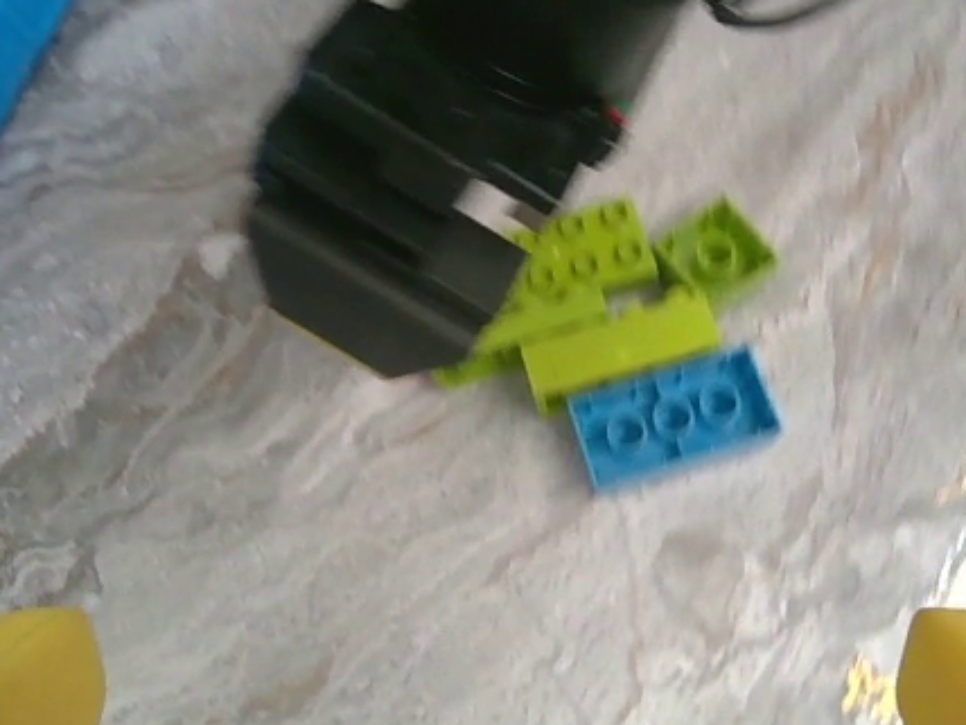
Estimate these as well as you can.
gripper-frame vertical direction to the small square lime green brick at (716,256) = down
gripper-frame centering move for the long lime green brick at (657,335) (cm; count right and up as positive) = 5.3, -5.6
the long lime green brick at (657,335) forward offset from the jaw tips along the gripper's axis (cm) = 19.4
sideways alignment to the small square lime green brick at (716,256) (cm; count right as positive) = 7.8
